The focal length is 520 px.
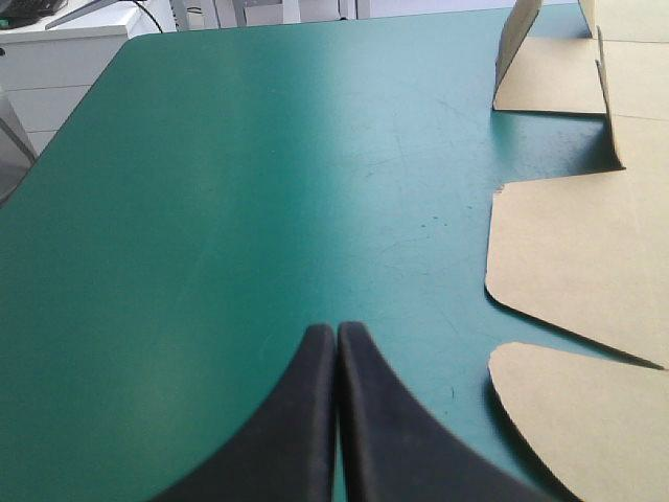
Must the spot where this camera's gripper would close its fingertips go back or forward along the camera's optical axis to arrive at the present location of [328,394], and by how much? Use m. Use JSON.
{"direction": "back", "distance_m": 0.032}

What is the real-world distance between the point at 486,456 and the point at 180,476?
0.520ft

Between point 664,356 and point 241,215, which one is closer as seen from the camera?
point 664,356

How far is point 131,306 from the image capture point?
1.179ft

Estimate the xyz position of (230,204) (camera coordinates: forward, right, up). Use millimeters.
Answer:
(437, -84, 18)

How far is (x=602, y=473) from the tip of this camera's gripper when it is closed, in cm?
21.1

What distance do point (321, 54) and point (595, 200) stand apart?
0.377m

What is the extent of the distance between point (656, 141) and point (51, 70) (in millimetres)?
1460

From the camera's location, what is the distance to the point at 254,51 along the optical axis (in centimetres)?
66.7

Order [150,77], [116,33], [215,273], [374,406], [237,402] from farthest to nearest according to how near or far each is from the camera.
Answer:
[116,33]
[150,77]
[215,273]
[237,402]
[374,406]

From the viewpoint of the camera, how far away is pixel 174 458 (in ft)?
0.913

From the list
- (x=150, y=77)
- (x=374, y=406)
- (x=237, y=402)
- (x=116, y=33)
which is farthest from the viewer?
(x=116, y=33)

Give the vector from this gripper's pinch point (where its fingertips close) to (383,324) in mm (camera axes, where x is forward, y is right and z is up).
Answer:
(212, 32, -33)

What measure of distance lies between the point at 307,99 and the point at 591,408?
0.403 m

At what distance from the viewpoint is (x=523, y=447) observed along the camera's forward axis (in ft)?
0.884

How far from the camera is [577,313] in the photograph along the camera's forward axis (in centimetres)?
32.8

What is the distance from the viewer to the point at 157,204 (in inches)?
17.49

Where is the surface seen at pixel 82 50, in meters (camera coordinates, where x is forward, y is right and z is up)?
(1.383, -0.657, 0.463)

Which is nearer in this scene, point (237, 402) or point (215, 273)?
point (237, 402)

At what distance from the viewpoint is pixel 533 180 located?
1.414 ft

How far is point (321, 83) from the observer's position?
59.1 cm

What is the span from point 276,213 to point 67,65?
4.145ft

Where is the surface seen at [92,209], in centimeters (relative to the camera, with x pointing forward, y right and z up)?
(44.6, -20.4, 1.3)

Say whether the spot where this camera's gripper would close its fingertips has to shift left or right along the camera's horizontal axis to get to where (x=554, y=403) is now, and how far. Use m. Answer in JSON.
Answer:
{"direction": "right", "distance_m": 0.121}

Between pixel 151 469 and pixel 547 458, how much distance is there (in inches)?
8.05

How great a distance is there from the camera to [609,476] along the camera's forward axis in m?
0.256

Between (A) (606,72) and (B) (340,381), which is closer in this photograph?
(B) (340,381)
